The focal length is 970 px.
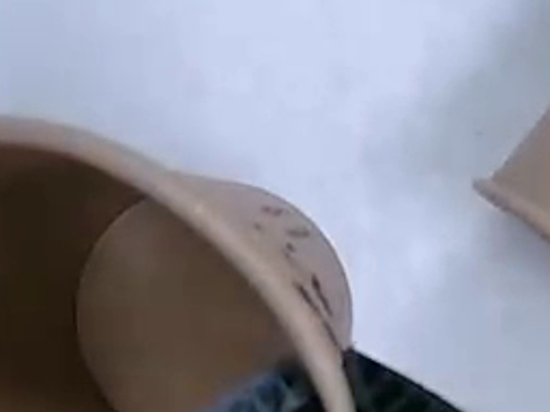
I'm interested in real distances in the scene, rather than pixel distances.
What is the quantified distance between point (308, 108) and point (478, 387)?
0.07 meters

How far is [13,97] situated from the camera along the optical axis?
259 mm

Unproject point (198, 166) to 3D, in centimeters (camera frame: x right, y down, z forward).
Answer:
(-1.8, -1.0, 24.0)

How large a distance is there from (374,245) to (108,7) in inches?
3.54

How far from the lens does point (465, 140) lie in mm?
215

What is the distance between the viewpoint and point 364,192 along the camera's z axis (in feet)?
0.74

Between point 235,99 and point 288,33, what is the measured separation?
0.02 metres

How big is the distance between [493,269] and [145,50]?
100 mm

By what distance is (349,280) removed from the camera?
8.96 inches

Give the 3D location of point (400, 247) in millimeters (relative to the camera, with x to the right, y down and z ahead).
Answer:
(29, 10, 222)

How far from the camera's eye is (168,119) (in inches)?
9.55

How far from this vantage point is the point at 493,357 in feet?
0.71

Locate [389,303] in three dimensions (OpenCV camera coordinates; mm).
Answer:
(26, 23, 224)

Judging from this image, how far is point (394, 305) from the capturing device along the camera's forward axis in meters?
0.22

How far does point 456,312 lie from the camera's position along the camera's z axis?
0.22 metres

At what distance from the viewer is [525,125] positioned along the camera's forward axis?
21.0 centimetres
